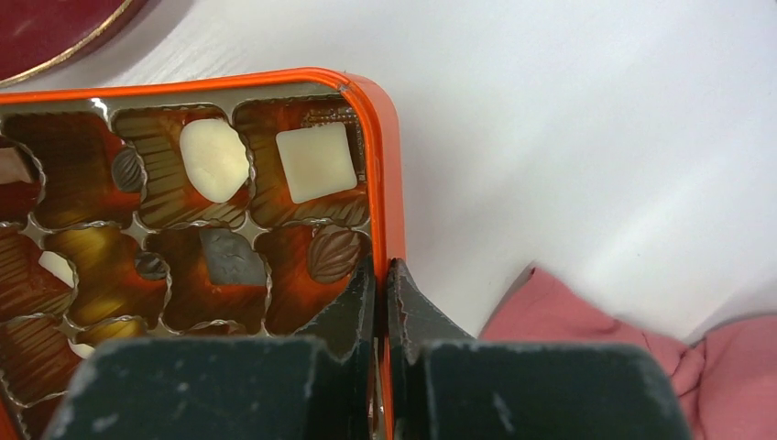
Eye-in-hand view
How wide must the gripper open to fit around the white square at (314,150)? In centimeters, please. 2.7
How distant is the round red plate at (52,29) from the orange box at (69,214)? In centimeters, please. 11.0
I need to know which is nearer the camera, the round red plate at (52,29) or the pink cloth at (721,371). round red plate
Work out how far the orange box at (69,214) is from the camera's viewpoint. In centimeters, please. 18.5
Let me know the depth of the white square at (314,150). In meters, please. 0.156
